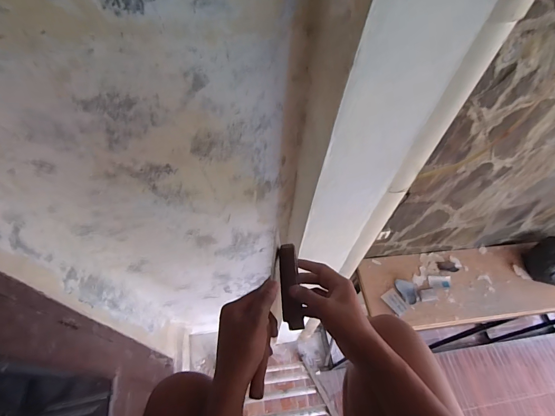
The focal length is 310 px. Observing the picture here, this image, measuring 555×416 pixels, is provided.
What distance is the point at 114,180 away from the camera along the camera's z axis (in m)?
0.741

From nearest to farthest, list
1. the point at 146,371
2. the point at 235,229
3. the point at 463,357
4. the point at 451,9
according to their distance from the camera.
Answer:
the point at 451,9 < the point at 235,229 < the point at 146,371 < the point at 463,357

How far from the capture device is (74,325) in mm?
858

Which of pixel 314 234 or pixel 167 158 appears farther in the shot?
pixel 314 234

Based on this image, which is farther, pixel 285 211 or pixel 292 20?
pixel 285 211

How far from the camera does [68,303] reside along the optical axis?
0.859 m

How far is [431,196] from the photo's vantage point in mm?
972

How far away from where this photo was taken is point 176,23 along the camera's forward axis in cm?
47.0

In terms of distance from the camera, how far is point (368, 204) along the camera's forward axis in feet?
2.388

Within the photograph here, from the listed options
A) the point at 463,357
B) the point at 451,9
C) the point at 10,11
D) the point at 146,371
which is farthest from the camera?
the point at 463,357

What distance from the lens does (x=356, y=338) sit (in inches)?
14.87

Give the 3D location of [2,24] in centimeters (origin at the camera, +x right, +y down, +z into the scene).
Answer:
(-38.4, -25.7, 43.3)

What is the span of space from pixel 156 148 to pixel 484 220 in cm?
117.6

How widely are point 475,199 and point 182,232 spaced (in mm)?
970

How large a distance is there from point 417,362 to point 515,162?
2.384 feet

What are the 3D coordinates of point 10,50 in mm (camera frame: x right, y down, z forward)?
(-402, -236, 466)

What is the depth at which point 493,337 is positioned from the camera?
231.4cm

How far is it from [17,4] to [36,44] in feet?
0.184

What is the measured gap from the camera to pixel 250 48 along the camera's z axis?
52.4 cm

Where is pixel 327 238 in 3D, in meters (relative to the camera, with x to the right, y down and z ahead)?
(0.140, 0.084, 0.860)

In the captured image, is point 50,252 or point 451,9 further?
point 50,252

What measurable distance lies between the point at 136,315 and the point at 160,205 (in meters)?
0.717

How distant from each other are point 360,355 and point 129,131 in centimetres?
58.3
